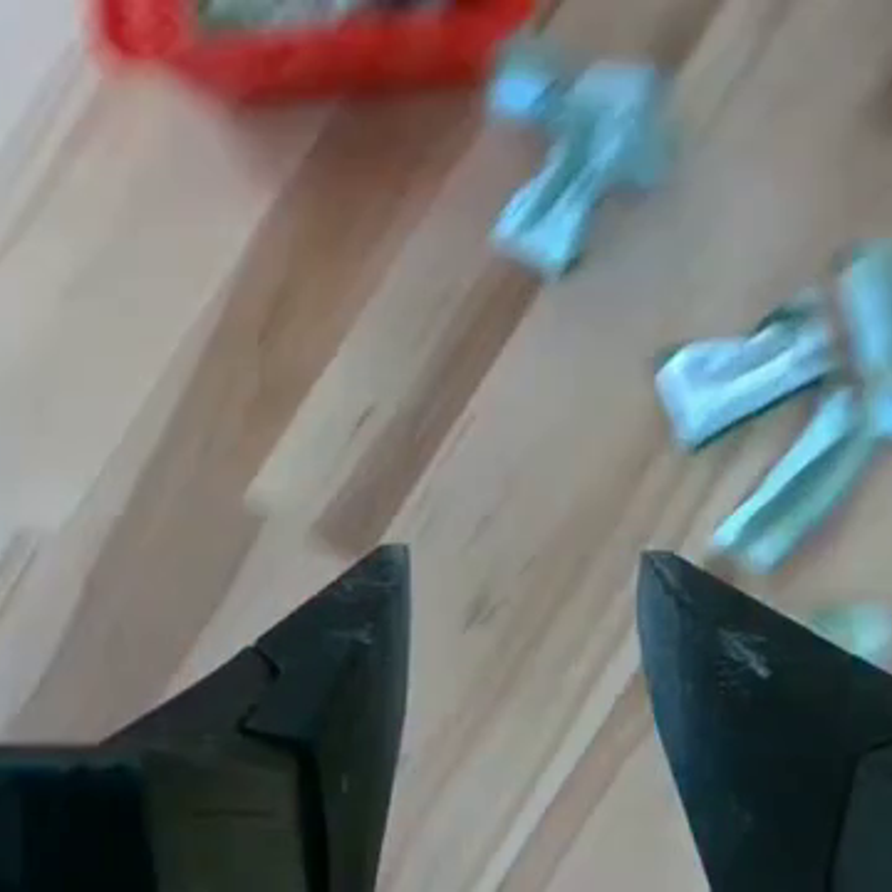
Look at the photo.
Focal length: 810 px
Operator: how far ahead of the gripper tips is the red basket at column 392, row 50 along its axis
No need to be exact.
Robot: 16cm.
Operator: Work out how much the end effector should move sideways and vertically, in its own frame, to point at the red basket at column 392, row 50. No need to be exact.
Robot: You'd move 3cm left and 9cm up.
